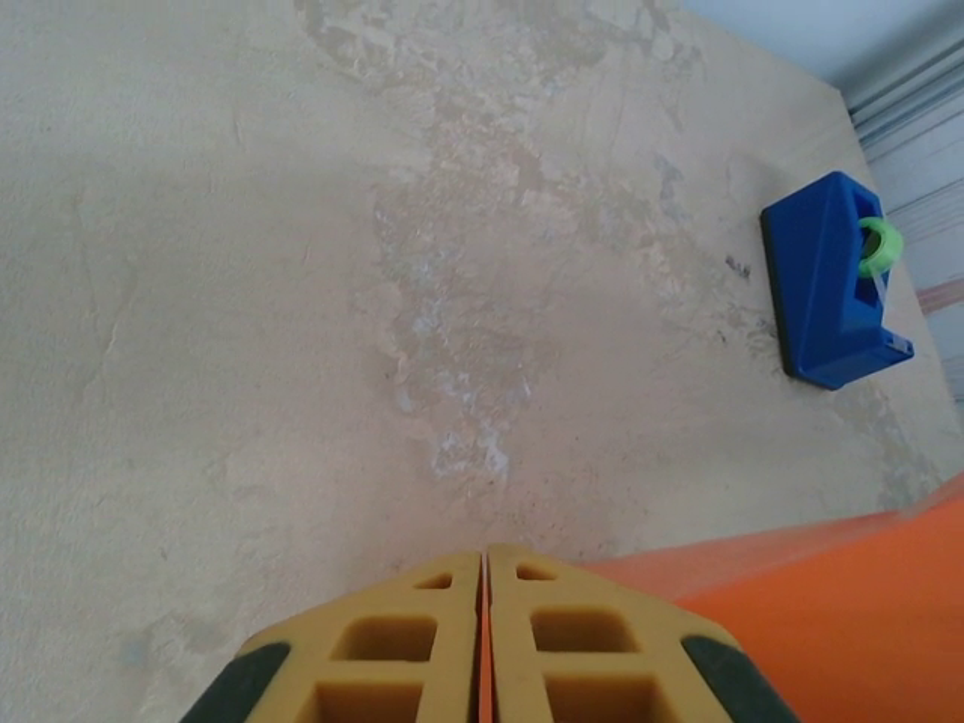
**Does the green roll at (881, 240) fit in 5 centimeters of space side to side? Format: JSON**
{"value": true}

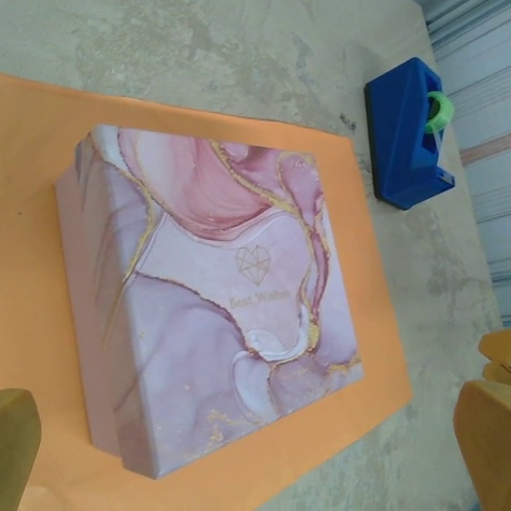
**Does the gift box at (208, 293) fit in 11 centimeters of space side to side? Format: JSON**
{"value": false}

